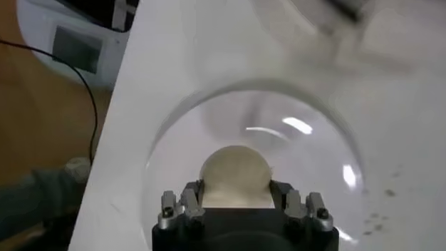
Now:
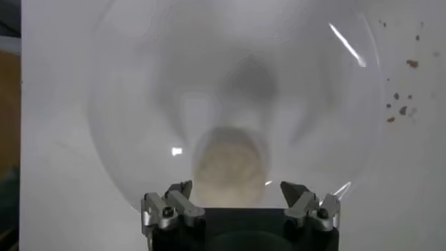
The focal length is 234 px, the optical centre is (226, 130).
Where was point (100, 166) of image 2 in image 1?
[137, 226]
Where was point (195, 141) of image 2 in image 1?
hidden
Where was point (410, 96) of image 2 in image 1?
[385, 217]
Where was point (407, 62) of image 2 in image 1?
[387, 190]
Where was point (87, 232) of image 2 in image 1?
out of view
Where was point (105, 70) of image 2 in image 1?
[161, 161]
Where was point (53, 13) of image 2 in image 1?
[130, 110]
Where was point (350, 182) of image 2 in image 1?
out of view
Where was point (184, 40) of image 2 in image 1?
[222, 147]
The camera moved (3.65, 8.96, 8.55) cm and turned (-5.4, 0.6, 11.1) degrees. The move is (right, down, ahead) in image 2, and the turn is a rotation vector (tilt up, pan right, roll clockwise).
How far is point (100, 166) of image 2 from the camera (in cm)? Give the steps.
In image 1: (137, 226)
Lens distortion: small
With the camera's turn undone = (137, 226) rotated by (5.4, -0.6, -11.1) degrees = (155, 216)
Disparity in x = 155 − 100 = 55 px
Pixels from centre = 155 − 226 = -71 px
Depth = (focal length × move right − pixels from centre × move ahead) ÷ disparity = (234 × 3.65 − (-71) × 8.55) ÷ 55 = (854.1 − (-607.05)) ÷ 55 = 1461.15 ÷ 55 = 26.6 cm
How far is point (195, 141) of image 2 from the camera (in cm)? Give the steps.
In image 1: hidden, so can't triangulate
Depth ≈ 26.6 cm
